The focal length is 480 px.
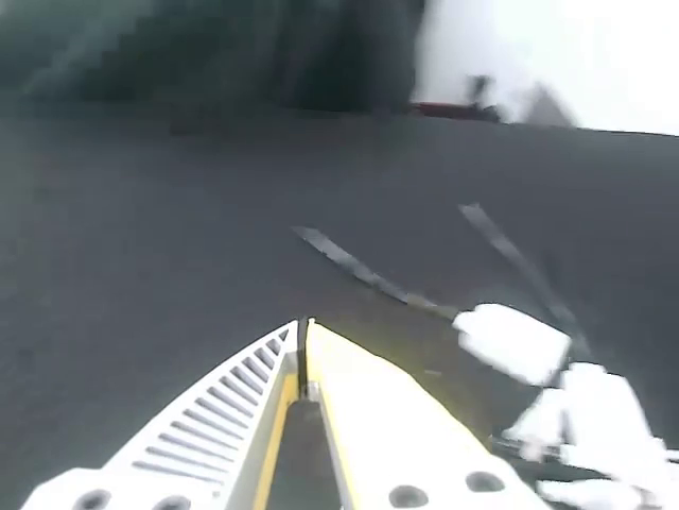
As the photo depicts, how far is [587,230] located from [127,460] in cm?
37.5

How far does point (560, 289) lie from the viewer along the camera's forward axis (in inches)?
12.90

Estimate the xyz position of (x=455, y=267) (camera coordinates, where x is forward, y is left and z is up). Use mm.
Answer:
(331, -87, -12)

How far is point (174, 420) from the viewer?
88 mm

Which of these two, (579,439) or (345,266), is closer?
(579,439)

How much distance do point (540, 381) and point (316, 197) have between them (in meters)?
0.195

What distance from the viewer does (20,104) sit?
0.406 m

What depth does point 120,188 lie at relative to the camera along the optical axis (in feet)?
1.150

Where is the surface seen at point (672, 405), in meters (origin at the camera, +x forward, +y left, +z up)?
(0.277, -0.198, -0.090)

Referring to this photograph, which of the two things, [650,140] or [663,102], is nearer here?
[650,140]

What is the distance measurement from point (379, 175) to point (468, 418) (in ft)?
0.657

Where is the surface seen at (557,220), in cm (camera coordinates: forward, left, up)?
(37.3, -17.7, 2.2)

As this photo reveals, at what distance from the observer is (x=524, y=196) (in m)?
0.389

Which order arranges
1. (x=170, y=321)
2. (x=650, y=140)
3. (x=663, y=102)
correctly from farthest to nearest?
1. (x=663, y=102)
2. (x=650, y=140)
3. (x=170, y=321)

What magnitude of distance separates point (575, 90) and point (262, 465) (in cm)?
115.8

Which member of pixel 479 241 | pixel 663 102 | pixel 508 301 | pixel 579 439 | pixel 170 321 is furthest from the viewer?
pixel 663 102

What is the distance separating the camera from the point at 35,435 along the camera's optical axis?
0.232m

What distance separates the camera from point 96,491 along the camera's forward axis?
0.069 m

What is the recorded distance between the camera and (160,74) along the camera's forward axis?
0.427m

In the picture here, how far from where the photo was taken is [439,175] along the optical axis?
396 mm

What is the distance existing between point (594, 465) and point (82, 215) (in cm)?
33.6

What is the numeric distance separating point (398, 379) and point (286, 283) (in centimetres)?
21.0
